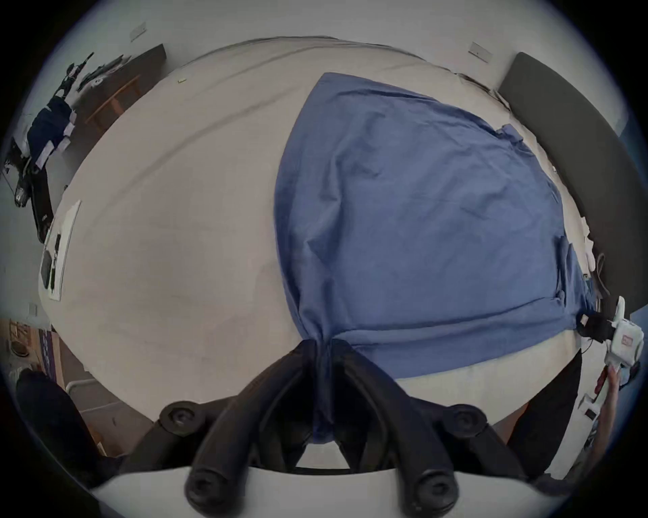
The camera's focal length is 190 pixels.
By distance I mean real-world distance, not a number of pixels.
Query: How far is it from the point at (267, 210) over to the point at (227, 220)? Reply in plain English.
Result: Straight-line distance, the point at (267, 210) to the point at (227, 220): 4 centimeters.
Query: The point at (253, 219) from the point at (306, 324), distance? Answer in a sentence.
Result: Measured point to point, the point at (253, 219) and the point at (306, 324) are 10 centimeters apart.
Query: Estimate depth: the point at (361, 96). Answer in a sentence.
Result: The estimated depth of the point at (361, 96) from the camera is 24 centimeters.
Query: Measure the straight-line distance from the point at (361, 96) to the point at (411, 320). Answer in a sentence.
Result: The vector from the point at (361, 96) to the point at (411, 320) has a length of 34 centimeters.
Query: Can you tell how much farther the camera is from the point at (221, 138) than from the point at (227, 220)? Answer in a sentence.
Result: Measured from the camera, the point at (221, 138) sits behind the point at (227, 220) by 4 centimeters.
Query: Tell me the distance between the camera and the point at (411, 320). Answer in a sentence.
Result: As far as I can tell, the point at (411, 320) is 14 centimeters from the camera.
